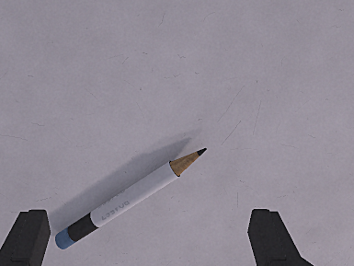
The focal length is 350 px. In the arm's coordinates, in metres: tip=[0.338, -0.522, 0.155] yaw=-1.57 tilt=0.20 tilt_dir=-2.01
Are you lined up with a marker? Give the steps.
Marker: pixel (125, 200)
Spot straight below the gripper: (124, 92)
Error right in the image ≈ -0.004 m
Error up in the image ≈ -0.081 m
Image right, in the arm's axes = (cos(yaw), sin(yaw)) = (cos(-1.57), sin(-1.57)) = (0.001, -1.000)
Image up, in the arm's axes = (-sin(yaw), cos(yaw)) = (1.000, 0.001)
Move = error right × image right + error up × image up = -0.004 × (0.001, -1.000) + (-0.081) × (1.000, 0.001) = (-0.081, 0.004) m
New position = tip + move = (0.338, -0.522) + (-0.081, 0.004) = (0.257, -0.518) m
Distance to move = √((-0.081)² + 0.004²) = 0.081 m
Lined up (within 0.02 m)? 0.081 ≥ 0.02, so no
